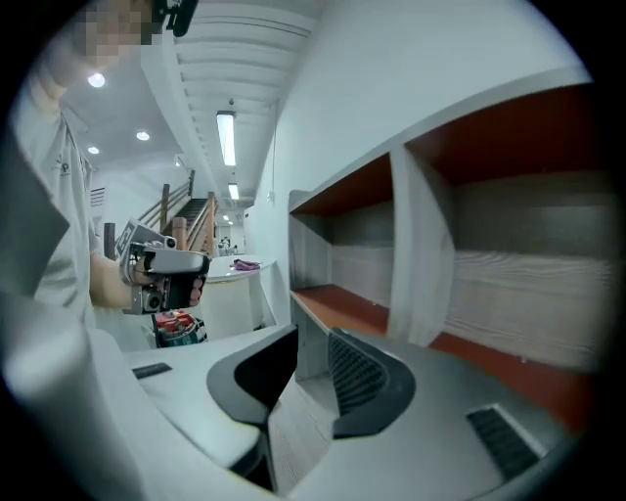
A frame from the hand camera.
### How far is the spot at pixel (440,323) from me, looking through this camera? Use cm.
14.0 centimetres

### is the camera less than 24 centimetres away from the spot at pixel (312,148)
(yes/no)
no

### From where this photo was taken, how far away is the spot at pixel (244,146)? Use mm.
2017 millimetres

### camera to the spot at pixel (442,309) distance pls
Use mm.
136 millimetres

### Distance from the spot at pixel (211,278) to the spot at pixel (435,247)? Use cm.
72.7 centimetres

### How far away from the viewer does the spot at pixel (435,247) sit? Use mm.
113 millimetres

